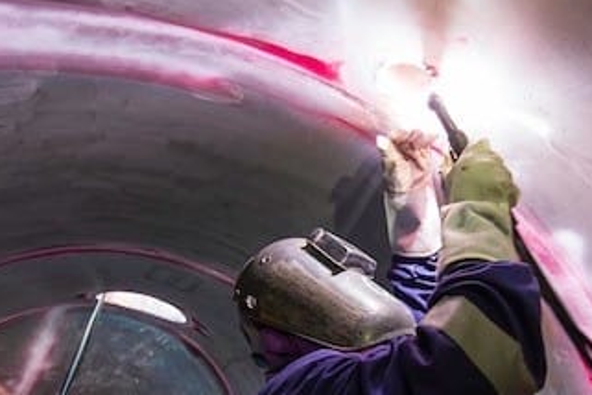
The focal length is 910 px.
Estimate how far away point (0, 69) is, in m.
1.585
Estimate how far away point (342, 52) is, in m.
1.646
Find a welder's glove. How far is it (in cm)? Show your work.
Location: (478, 209)
Edges: (476, 259), (484, 139)
Apparent size = sqrt((484 - 476)^2 + (259 - 139)^2) = 120 px
Physical size: about 19.5 cm
Depth = focal length * physical size / apparent size = 910 * 19.5 / 120 = 147.9 cm
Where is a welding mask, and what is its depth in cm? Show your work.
Location: (319, 294)
Edges: (240, 272), (414, 320)
Apparent size = sqrt((414 - 240)^2 + (320 - 272)^2) = 180 px
Physical size: about 33.5 cm
Depth = focal length * physical size / apparent size = 910 * 33.5 / 180 = 169.4 cm
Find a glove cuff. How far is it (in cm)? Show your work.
Location: (414, 222)
Edges: (410, 191), (417, 255)
Apparent size = sqrt((417 - 410)^2 + (255 - 191)^2) = 64 px
Physical size: about 13.2 cm
Depth = focal length * physical size / apparent size = 910 * 13.2 / 64 = 187.7 cm
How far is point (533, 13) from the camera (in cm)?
138.6
